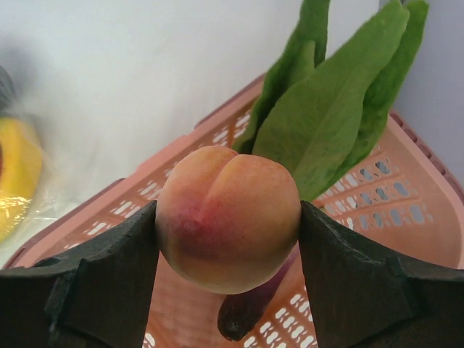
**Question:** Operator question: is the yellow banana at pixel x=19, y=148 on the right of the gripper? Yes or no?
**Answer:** No.

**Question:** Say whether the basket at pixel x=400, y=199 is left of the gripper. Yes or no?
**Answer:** No.

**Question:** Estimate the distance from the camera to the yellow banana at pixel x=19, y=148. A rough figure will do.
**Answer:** Approximately 31 cm.

